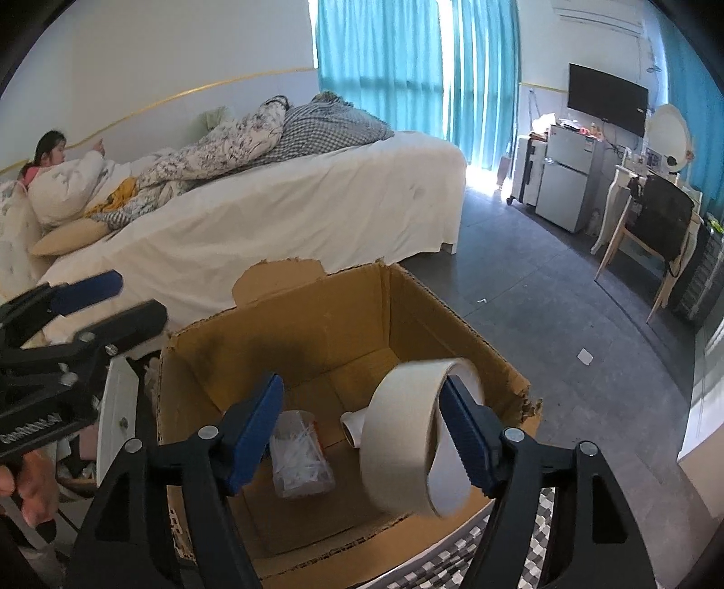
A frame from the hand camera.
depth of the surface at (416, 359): 0.340 metres
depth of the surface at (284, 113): 1.035 metres
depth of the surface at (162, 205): 0.803 metres
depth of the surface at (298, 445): 0.250 metres
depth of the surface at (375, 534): 0.117 metres
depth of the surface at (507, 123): 2.058 metres
